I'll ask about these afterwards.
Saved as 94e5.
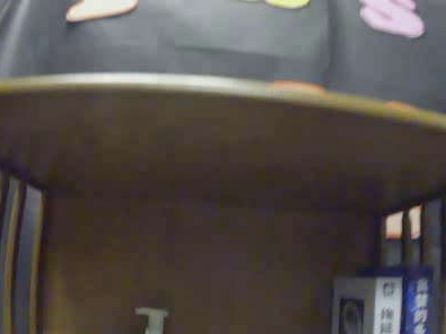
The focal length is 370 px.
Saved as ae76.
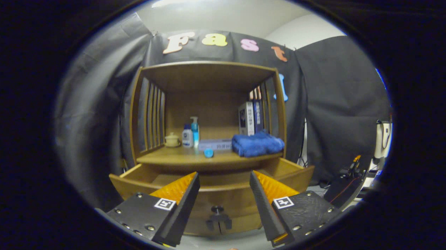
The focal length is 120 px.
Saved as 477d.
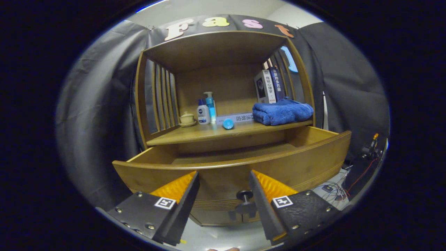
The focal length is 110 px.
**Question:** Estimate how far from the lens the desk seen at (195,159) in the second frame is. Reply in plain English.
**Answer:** It's roughly 14.0 inches from the lens.

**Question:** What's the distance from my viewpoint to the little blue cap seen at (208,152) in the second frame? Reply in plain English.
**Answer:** I'd estimate 14.4 inches.

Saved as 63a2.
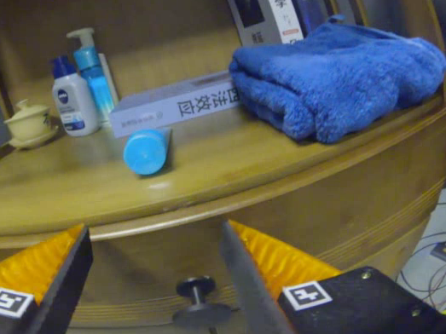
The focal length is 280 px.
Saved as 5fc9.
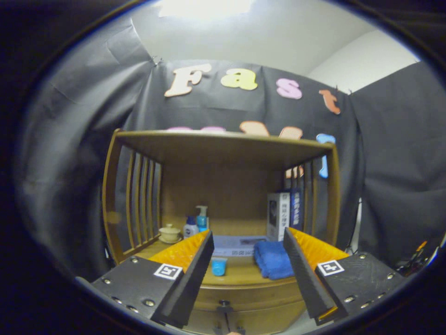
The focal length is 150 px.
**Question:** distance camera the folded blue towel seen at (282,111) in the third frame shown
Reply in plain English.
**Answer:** I'd say 10.8 inches.

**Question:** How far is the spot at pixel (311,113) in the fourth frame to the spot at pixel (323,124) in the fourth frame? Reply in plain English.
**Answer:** I get 0.5 inches.

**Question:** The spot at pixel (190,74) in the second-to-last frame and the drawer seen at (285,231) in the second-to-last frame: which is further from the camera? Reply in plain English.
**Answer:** The spot at pixel (190,74) in the second-to-last frame lies farther out.

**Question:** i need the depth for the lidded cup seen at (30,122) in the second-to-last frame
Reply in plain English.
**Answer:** Close to 13.3 inches.

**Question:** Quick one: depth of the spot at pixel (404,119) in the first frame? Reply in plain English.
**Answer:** Estimated at 9.3 inches.

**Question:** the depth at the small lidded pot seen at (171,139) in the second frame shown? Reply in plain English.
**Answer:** 21.7 inches or so.

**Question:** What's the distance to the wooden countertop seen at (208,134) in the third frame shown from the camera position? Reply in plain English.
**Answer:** The depth is 11.8 inches.

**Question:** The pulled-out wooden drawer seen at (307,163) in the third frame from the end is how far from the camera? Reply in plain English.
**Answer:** Roughly 5.9 inches from the viewpoint.

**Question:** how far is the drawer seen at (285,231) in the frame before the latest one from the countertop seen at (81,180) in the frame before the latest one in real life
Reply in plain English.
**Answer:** Close to 6.3 inches.

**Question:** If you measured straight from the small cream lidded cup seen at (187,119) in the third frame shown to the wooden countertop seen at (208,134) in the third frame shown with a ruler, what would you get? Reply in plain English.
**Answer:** About 10.8 inches, straight-line.

